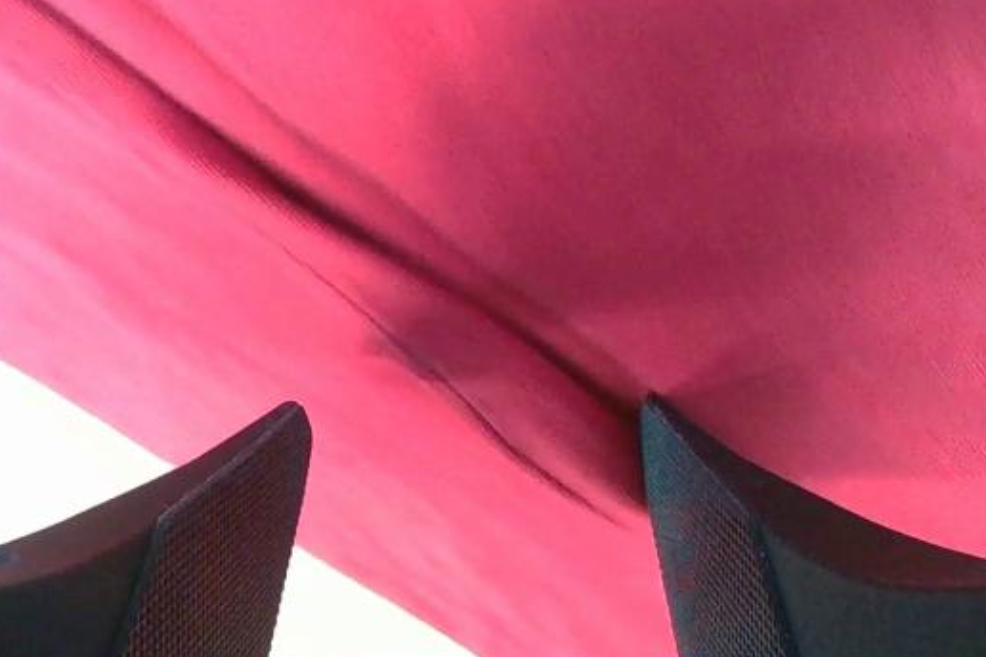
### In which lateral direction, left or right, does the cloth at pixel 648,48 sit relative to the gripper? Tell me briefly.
From what I can see, right.

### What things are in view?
A creased pinkish-red cloth, a white surface and two dark, textured gripper fingers are in view.

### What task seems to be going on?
The gripper seems to be handling a pinkish-red cloth, perhaps to fold or straighten it.

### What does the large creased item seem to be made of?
It seems to be made of smooth woven fabric.

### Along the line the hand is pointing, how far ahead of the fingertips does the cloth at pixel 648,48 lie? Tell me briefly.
Estimated 1.8 cm.

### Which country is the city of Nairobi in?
Nairobi is in Kenya.

